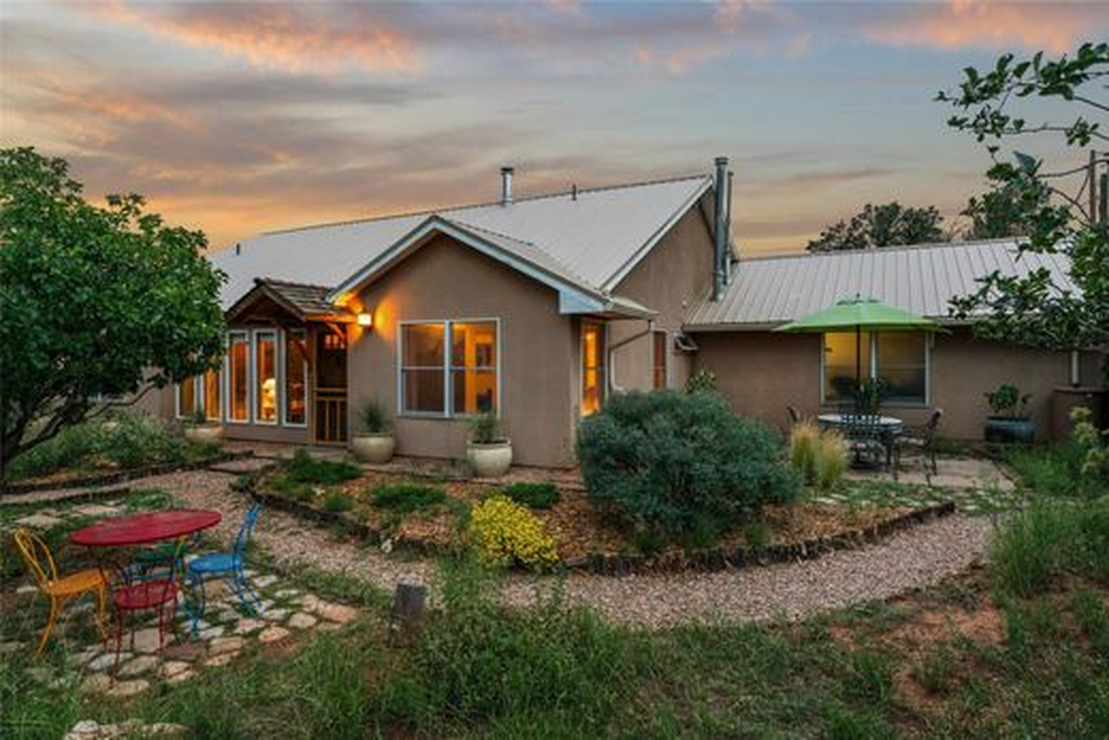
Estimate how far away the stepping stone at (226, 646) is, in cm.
429.7
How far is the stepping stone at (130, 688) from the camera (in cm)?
373.1
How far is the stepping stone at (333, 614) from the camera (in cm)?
480.7
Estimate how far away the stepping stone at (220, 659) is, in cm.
407.0
